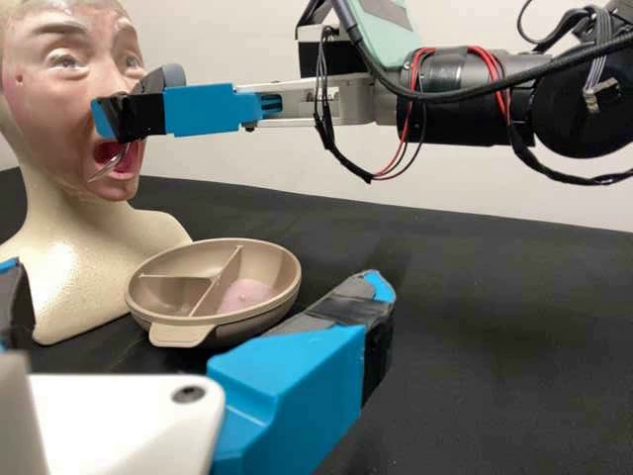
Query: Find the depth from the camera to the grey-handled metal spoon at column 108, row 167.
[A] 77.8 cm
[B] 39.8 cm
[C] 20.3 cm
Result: B
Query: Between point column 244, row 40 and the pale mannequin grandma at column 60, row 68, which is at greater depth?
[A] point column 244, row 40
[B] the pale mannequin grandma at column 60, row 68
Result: A
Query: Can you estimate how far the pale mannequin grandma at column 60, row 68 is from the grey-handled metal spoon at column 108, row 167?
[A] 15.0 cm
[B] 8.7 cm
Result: B
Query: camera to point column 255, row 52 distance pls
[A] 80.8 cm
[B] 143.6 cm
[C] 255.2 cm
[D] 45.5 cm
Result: A
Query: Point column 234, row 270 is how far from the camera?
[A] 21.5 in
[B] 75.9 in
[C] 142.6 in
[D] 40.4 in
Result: A
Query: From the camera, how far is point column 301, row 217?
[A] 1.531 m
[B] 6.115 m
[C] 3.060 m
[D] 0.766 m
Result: D
